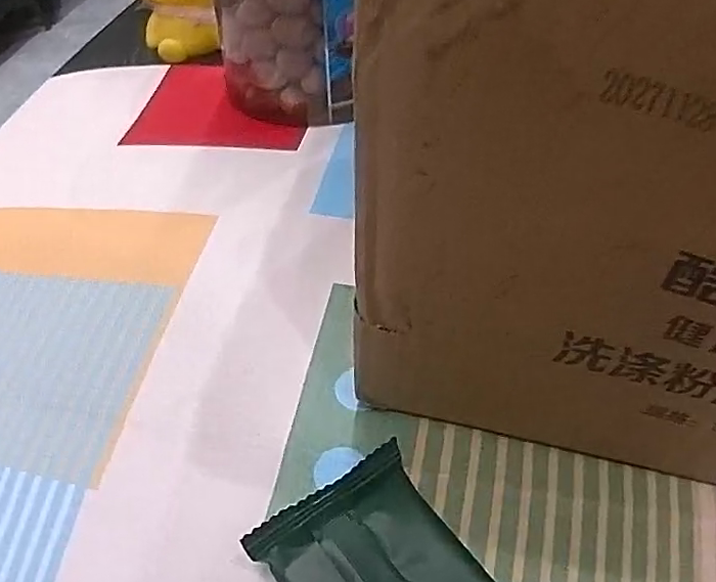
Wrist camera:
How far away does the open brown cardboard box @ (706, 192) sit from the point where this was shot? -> about 10.3 cm
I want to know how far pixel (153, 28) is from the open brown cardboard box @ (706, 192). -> about 35.3 cm
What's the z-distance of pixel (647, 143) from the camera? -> about 10.0 cm
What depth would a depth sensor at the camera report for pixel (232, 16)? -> about 28.1 cm
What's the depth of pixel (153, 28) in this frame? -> about 36.0 cm
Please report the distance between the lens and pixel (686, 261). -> about 11.6 cm
